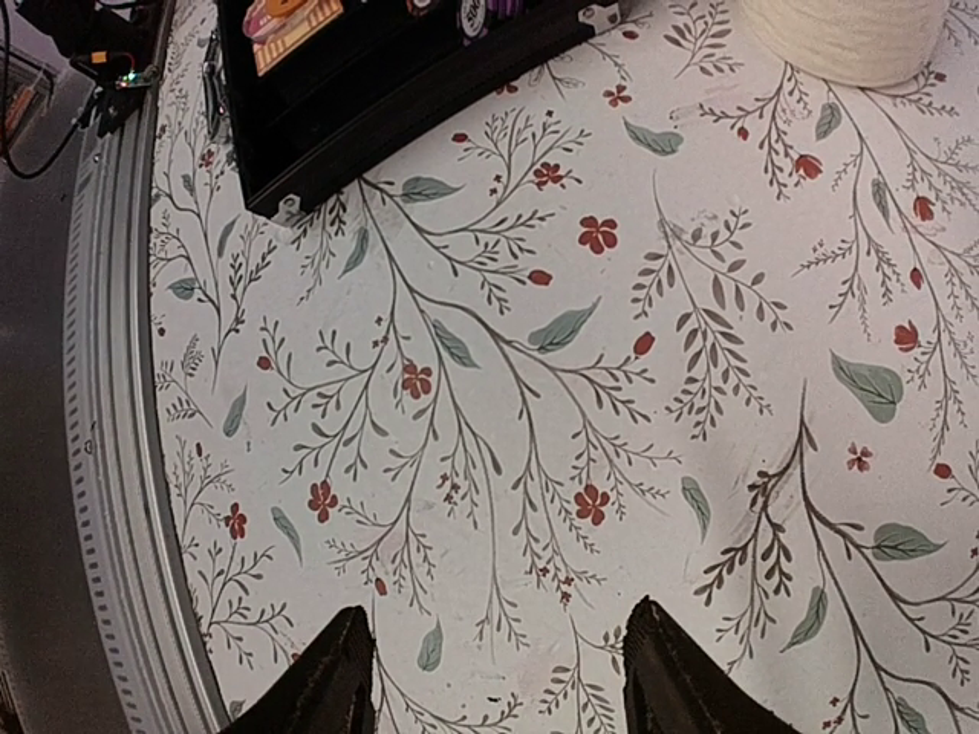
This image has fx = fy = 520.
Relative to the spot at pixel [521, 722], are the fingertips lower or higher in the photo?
Higher
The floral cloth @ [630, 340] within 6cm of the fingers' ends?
No
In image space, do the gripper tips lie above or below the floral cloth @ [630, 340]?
Below
